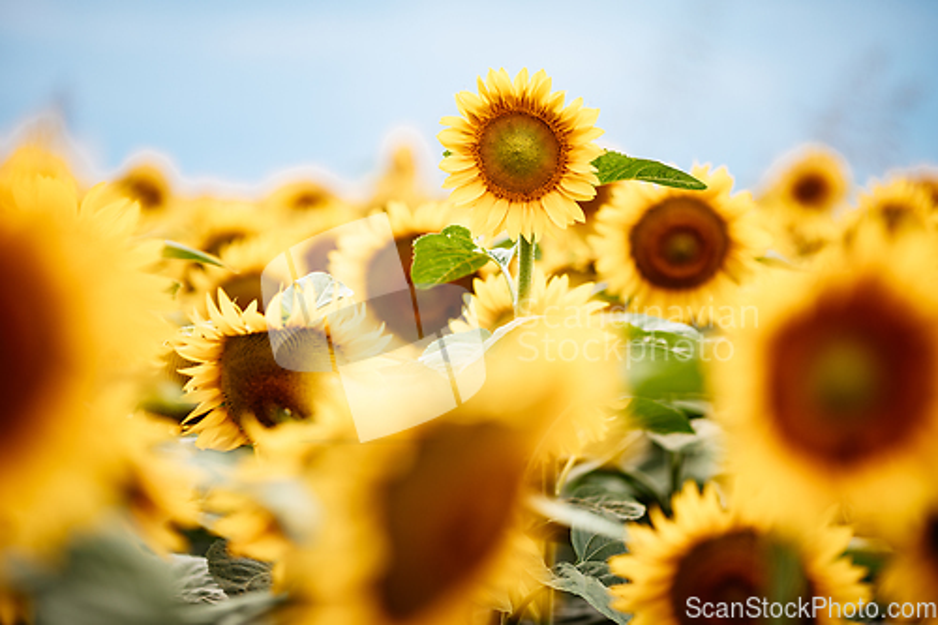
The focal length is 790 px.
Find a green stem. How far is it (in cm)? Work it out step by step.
Position in the image: (524, 276)
Edge pixels: (522, 316), (526, 239)
Size in the image = sqrt((526 - 522)^2 + (316 - 239)^2) = 77 px
Physical size ≈ 7.7 cm
Distance = focal length * physical size / size in the image = 790 * 7.7 / 77 = 79.0 cm
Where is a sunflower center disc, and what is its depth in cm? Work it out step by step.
Position in the image: (274, 380)
Edge pixels: (222, 391), (331, 361)
Size in the image = sqrt((331 - 222)^2 + (391 - 361)^2) = 113 px
Physical size ≈ 9.2 cm
Distance = focal length * physical size / size in the image = 790 * 9.2 / 113 = 64.3 cm
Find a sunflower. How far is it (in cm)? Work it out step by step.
Position in the image: (271, 365)
Edge pixels: (192, 393), (379, 329)
Size in the image = sqrt((379 - 192)^2 + (393 - 329)^2) = 198 px
Physical size ≈ 16.5 cm
Distance = focal length * physical size / size in the image = 790 * 16.5 / 198 = 65.8 cm
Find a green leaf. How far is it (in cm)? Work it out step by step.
Position in the image: (642, 171)
Edge pixels: (593, 162), (706, 186)
Size in the image = sqrt((706 - 593)^2 + (186 - 162)^2) = 116 px
Physical size ≈ 10.9 cm
Distance = focal length * physical size / size in the image = 790 * 10.9 / 116 = 74.2 cm
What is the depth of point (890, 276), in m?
0.500
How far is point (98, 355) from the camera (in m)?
0.366
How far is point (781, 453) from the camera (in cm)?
53.3
